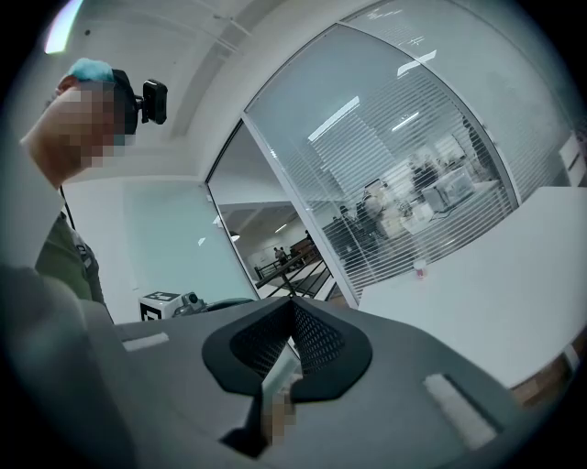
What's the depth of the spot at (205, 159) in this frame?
1315 millimeters
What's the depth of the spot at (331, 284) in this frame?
2671 millimeters
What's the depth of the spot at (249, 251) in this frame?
3744 millimeters
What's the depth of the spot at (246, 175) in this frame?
1693 millimeters
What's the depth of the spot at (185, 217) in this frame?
1153 millimeters
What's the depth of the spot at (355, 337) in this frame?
57 millimeters
